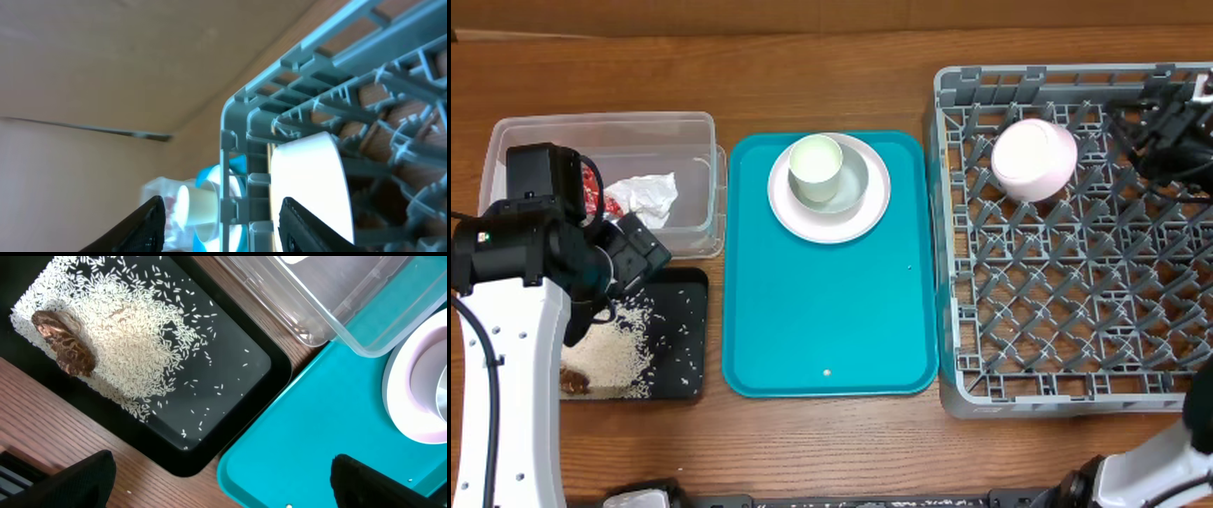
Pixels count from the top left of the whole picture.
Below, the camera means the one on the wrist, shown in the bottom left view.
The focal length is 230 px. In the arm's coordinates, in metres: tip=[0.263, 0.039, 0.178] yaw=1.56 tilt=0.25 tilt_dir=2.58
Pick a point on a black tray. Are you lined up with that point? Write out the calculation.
Black tray: pixel (203, 450)
Spot straight below the gripper: (203, 373)
Offset right in the picture ≈ -0.002 m
Offset up in the picture ≈ -0.100 m
Picture right, in the arm's axes = (cos(yaw), sin(yaw)) = (cos(1.56), sin(1.56)) = (0.011, 1.000)
Picture up, in the arm's axes = (-sin(yaw), cos(yaw)) = (-1.000, 0.011)
Move = offset right * picture right + offset up * picture up = -0.002 * (0.011, 1.000) + (-0.100) * (-1.000, 0.011) = (0.100, -0.003) m
New position = tip + move = (0.263, 0.039) + (0.100, -0.003) = (0.363, 0.036) m
Length of the move = sqrt(0.100^2 + (-0.003)^2) = 0.100 m
Lined up (within 0.02 m)? 0.100 >= 0.02, so no
